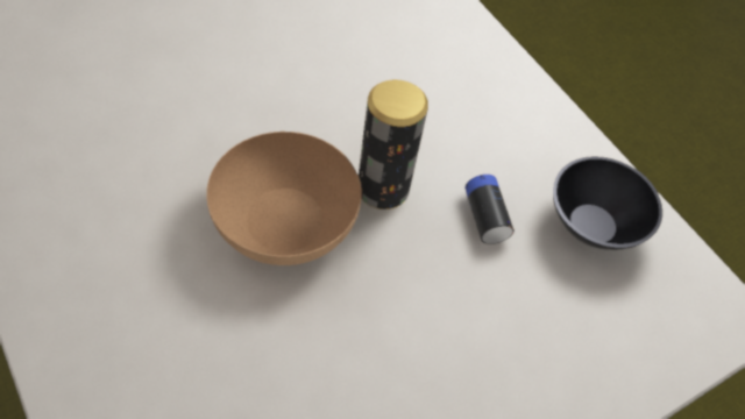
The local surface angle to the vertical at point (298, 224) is 90 deg.
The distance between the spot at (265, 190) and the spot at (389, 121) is 6.5 inches.
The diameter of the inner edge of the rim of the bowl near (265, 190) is 5.4 inches.
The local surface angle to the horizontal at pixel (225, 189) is 54 deg.
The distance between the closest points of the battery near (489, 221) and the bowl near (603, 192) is 1.7 inches.
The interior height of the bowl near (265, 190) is 1.9 inches.
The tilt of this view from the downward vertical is 35 deg.
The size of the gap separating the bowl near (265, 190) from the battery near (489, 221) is 4.5 inches.
